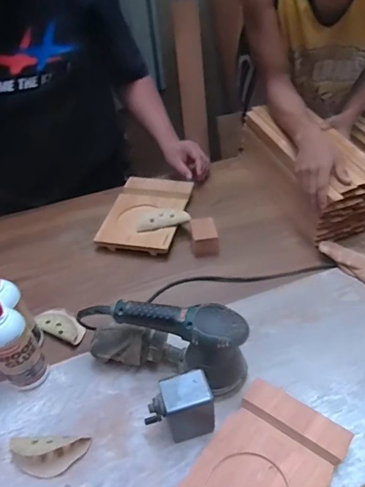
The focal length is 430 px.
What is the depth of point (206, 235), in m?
0.911
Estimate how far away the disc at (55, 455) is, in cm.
64.8
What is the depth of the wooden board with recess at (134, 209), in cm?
100.5
